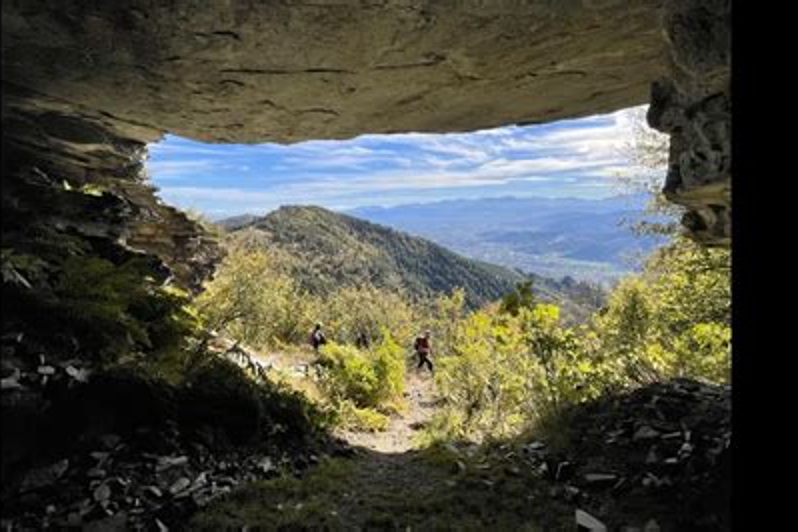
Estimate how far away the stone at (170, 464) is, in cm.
629.9
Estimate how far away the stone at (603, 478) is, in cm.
606.2
